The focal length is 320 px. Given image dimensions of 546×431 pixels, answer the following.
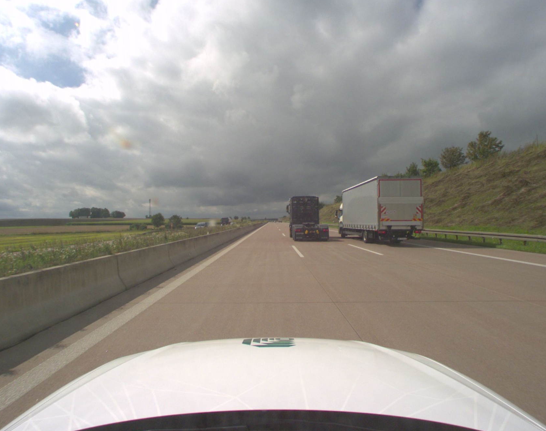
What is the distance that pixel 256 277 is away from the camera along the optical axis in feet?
27.9

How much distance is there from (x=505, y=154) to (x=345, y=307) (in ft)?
139

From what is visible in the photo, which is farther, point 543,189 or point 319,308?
point 543,189

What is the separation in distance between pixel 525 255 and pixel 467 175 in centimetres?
3223

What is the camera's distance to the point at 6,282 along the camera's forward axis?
4057 millimetres

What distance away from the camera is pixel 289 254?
14.1m

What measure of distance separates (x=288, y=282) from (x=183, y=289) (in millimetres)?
2492

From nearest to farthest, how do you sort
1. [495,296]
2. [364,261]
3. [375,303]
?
[375,303] < [495,296] < [364,261]

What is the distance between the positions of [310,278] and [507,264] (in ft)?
23.0

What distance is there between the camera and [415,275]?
28.0 feet

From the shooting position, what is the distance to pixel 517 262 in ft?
36.4

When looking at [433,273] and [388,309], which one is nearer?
[388,309]

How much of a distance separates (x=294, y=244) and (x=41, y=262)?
1538 cm

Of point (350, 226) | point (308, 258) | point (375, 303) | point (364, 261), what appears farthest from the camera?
point (350, 226)

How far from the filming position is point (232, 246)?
19.0m

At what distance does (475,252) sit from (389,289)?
963cm

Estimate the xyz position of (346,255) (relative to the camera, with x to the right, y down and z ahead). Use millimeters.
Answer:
(3136, 1686, 13727)

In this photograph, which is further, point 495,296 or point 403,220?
point 403,220

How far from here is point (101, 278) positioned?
6299 mm

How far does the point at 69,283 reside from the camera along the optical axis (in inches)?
209

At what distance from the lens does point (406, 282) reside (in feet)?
25.3

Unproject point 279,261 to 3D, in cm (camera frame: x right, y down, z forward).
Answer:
(23, 170, 1193)

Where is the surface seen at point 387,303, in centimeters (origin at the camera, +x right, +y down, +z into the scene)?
(204, 156, 573)
